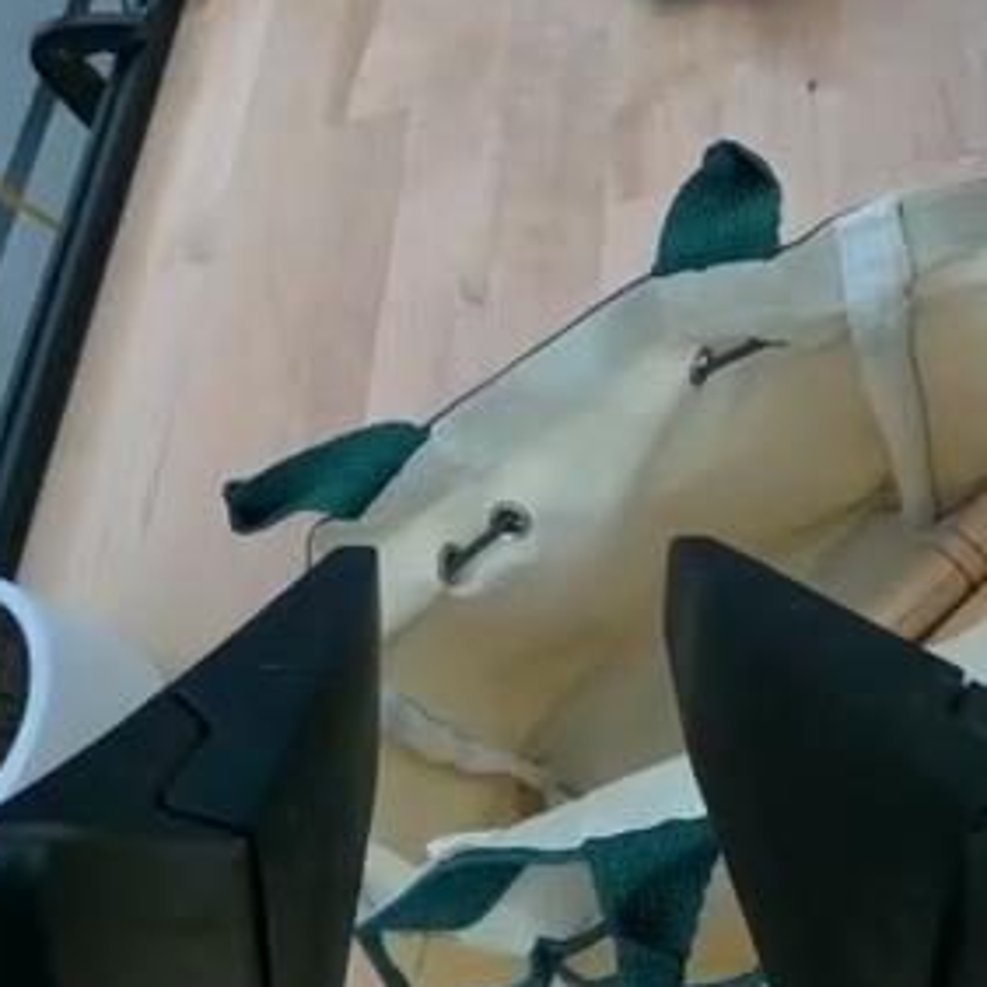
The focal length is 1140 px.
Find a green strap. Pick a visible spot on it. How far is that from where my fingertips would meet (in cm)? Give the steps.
Where the fingertips would meet: at (513, 580), depth: about 11.0 cm
Green strap: at (722, 225), depth: about 24.0 cm
Forward = object depth - fingertip depth = 24.0 - 11.0 = 13.0 cm
Right of the fingertips: about 5.7 cm
Down from the fingertips: about -5.2 cm
Total distance = sqrt(forward^2 + right^2 + down^2) = sqrt(13.0^2 + 5.7^2 + (-5.2)^2) = 15.1 cm
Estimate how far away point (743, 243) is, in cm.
24.0
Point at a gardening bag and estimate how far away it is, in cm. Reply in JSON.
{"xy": [925, 355], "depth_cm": 26.3}
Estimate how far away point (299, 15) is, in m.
0.59
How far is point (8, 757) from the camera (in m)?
0.34
